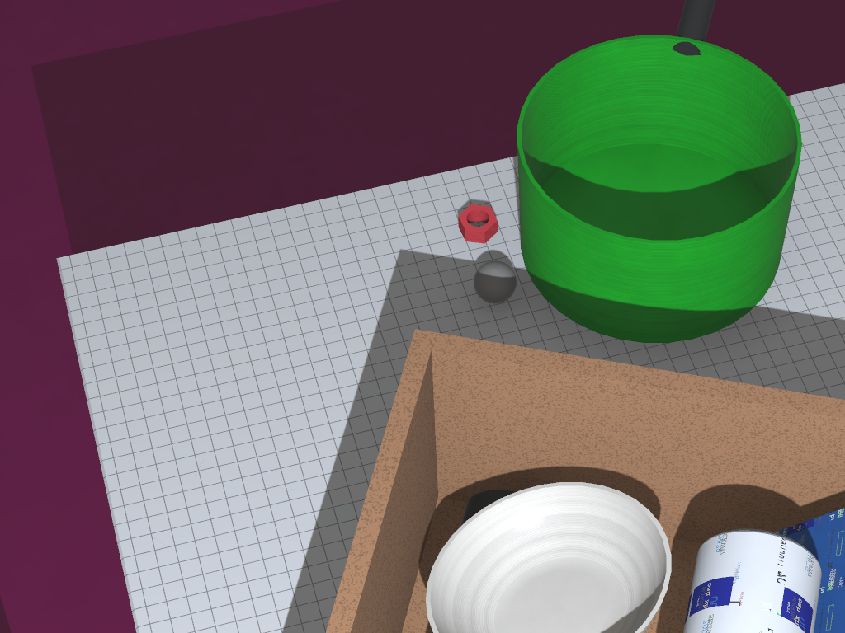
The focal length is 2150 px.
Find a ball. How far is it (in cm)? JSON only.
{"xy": [494, 282], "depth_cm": 155.0}
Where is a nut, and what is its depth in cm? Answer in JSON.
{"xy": [478, 216], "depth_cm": 161.8}
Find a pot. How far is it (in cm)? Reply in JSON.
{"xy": [656, 177], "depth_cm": 163.9}
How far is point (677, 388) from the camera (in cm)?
131.2
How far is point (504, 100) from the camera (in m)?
2.97
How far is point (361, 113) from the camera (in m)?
2.96
